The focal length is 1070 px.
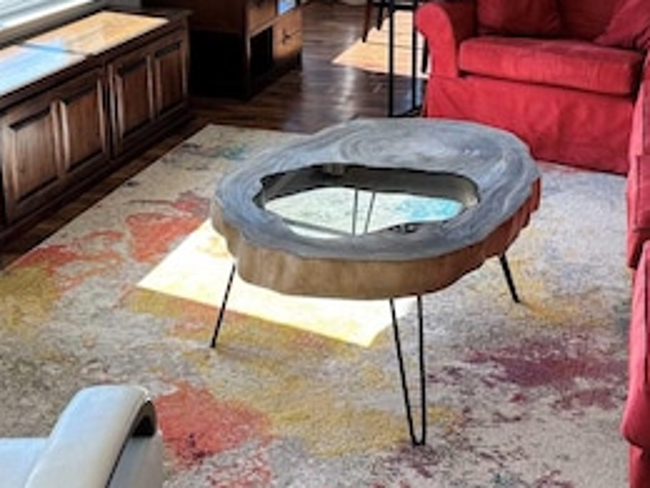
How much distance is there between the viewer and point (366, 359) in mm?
3098

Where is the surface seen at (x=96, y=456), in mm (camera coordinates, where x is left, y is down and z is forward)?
(324, 297, 1576)

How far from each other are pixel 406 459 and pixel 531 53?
7.60 feet

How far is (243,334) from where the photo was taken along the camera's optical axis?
323 centimetres

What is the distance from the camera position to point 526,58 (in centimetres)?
446

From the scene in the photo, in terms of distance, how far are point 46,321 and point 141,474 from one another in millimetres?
1724

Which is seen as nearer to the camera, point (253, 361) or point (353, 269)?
point (353, 269)

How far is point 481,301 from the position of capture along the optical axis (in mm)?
3413

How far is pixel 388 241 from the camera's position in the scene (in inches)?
101

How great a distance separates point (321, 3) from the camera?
774 cm

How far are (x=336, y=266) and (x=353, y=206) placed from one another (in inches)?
21.3

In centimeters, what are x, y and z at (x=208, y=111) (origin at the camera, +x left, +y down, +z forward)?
(58, -66, 530)

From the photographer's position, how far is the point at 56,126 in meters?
4.03

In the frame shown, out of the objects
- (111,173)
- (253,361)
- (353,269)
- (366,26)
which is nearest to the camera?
(353,269)

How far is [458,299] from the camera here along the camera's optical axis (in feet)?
11.2

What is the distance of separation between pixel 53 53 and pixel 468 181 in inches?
79.6

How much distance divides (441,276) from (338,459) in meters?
0.52

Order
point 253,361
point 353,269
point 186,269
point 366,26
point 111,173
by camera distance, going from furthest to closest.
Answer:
point 366,26 → point 111,173 → point 186,269 → point 253,361 → point 353,269

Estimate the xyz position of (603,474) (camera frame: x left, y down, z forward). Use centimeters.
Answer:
(-66, 54, 262)

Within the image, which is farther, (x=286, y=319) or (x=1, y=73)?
(x=1, y=73)

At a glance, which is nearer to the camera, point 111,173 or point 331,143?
point 331,143

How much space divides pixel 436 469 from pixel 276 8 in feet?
11.7

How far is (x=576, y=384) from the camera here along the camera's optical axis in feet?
9.76
